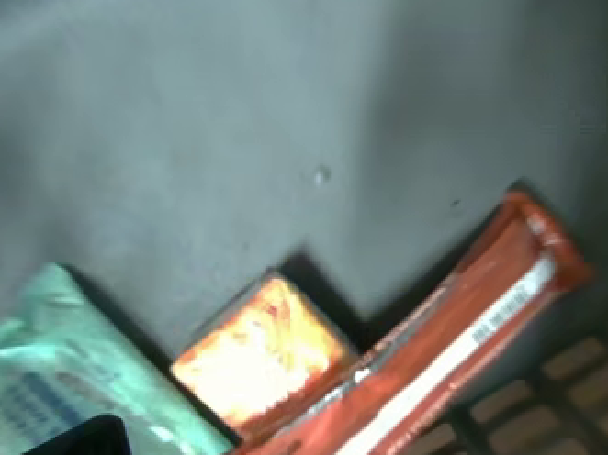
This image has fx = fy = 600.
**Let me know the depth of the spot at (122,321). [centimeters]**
25.4 centimeters

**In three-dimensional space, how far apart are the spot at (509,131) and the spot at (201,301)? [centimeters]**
14.7 centimeters

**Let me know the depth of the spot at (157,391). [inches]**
9.6 inches

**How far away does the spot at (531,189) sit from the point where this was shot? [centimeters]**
24.6 centimeters

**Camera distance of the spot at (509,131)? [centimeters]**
24.6 centimeters

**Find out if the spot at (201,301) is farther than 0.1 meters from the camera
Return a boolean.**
true

